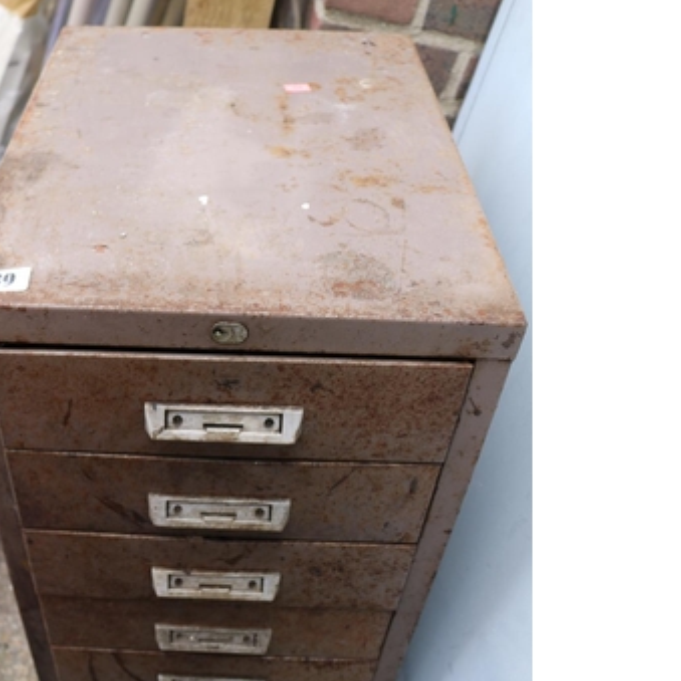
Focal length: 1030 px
> What distance separates the label holder on drawer at (221,422) from the cabinet drawer at (225,386)?
about 0.029m
> Depth estimate for the label holder on drawer at (221,422), please.
about 0.689m
> camera to the cabinet drawer at (225,386) longer than camera to the spot at pixel (155,547)? Yes or no?
no
> Length of the straight line joining the spot at pixel (75,497) and the spot at pixel (57,95)?
about 0.319m
> Distance from camera to the spot at pixel (390,597): does it exceed 1m? Yes or no?
no
